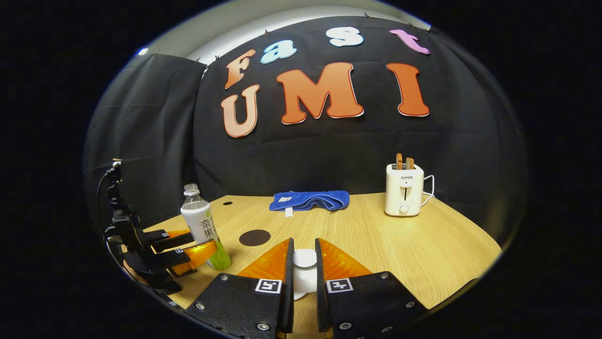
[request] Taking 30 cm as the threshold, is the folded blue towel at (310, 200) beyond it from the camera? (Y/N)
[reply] Y
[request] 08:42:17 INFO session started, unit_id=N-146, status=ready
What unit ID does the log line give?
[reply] N-146
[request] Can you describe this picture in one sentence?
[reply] A wide-angle view past a gripper's orange-and-black fingers shows a wooden table with a bottle, a blue cloth and a white toaster, in front of a black curtain with colorful letters reading "Fast UMI".
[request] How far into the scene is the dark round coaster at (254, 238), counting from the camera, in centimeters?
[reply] 36.3 cm
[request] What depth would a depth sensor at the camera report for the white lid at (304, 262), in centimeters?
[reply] 10.7 cm
